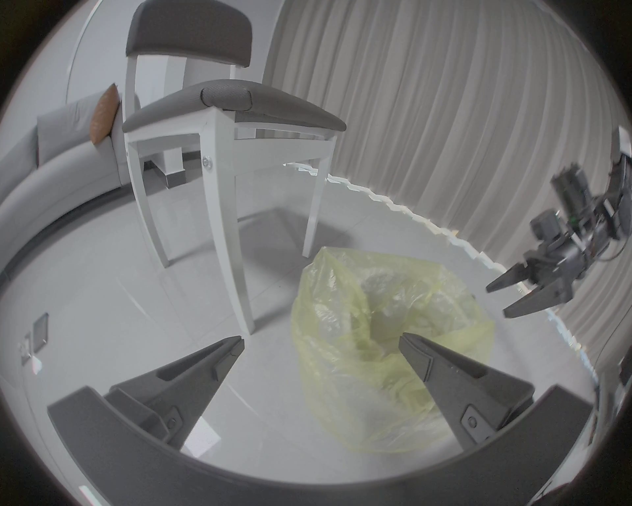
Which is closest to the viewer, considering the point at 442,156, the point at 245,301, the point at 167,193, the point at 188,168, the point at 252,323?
the point at 245,301

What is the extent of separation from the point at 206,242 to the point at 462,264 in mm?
1374

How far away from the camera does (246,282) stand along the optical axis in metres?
0.486

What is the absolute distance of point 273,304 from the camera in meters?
0.453

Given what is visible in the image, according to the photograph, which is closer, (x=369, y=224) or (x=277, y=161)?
(x=277, y=161)

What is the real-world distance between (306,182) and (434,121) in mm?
1087

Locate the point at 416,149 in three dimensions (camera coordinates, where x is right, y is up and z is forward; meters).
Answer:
(0.742, 0.776, 1.029)

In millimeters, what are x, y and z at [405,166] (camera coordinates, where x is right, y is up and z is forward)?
(685, 679, 1138)

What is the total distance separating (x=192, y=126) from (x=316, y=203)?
1.284ft

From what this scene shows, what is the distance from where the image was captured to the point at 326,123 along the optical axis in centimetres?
26.3

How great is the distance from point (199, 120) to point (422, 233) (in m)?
1.253

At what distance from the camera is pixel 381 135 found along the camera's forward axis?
3.815ft

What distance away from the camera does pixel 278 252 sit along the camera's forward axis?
61.3 cm

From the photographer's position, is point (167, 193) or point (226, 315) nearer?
point (226, 315)

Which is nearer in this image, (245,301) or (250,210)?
(245,301)

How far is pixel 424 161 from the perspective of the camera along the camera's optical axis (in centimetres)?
104.8

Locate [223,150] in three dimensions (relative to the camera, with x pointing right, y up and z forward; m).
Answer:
(-0.091, 0.102, 0.139)

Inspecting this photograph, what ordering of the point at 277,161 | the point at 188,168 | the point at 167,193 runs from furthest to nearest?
1. the point at 188,168
2. the point at 167,193
3. the point at 277,161

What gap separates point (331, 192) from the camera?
48.90 inches

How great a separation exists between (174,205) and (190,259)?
0.484 meters

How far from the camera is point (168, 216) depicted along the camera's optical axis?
0.641m

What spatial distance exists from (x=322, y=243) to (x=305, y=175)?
3.470ft

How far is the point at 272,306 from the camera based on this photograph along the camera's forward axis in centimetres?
44.5
